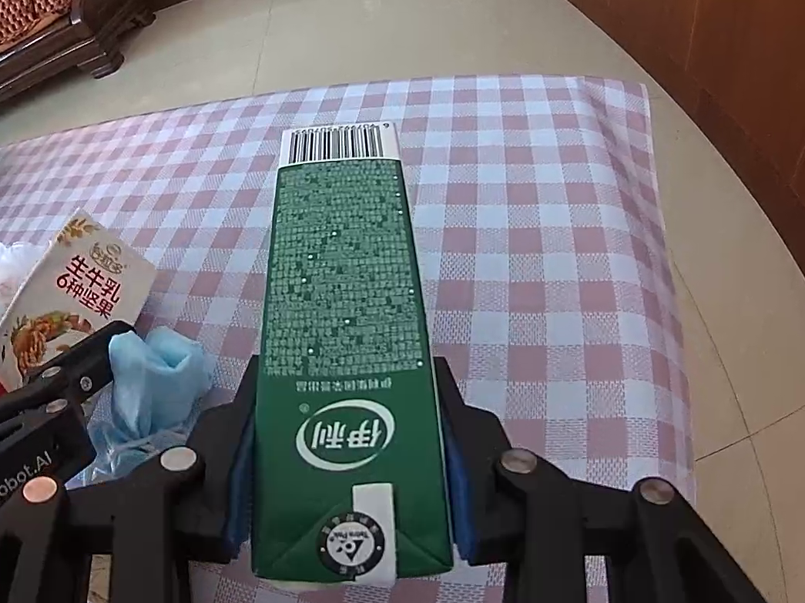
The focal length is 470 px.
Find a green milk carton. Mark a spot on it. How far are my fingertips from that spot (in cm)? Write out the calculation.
Where the fingertips would meet: pixel (348, 378), depth ≈ 12.9 cm
Green milk carton: pixel (350, 476), depth ≈ 8.2 cm
Ahead = object depth − fingertip depth = 8.2 − 12.9 = -4.7 cm
Right of the fingertips ≈ 0.0 cm
Down from the fingertips ≈ 0.7 cm
Straight-line distance = √(ahead² + right² + down²) = √((-4.7)² + 0.0² + 0.7²) = 4.8 cm
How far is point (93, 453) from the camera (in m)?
0.11
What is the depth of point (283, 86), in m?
1.26
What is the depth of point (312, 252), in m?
0.12
